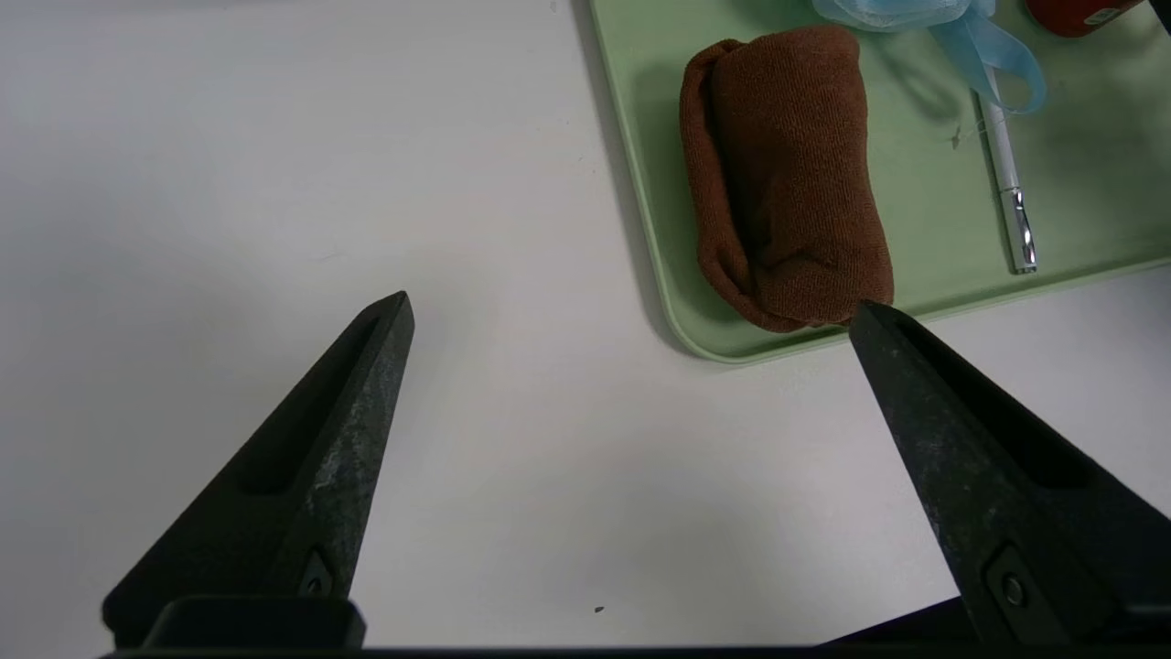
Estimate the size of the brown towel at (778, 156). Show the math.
True size ≈ 12.3 cm
Endpoints: (761, 37), (804, 326)
Apparent size = sqrt((804 - 761)^2 + (326 - 37)^2) = 292 px
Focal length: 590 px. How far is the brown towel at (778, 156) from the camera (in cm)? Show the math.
Distance = focal length * true size / apparent size = 590 * 12.3 / 292 = 24.9 cm
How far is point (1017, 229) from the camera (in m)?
0.317
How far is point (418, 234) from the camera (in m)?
0.278
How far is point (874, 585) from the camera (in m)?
0.294
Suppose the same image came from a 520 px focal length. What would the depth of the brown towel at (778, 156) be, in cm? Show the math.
Distance = focal length * true size / apparent size = 520 * 12.3 / 292 = 21.9 cm
